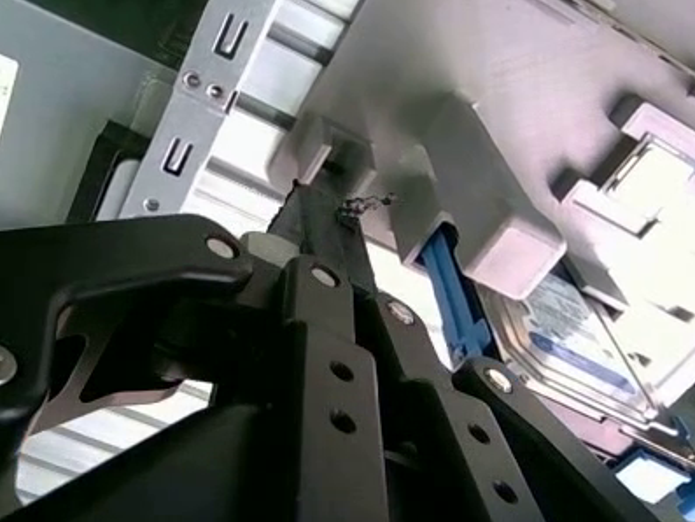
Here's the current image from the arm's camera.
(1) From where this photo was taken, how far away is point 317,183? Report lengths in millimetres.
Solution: 352
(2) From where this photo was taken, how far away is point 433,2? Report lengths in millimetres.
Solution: 340
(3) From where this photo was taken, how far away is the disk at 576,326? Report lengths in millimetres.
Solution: 342
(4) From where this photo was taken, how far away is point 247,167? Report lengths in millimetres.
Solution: 383
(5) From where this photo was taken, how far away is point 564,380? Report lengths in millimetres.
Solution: 287
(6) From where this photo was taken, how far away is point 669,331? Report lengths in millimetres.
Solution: 461
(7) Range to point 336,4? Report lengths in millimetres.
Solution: 342
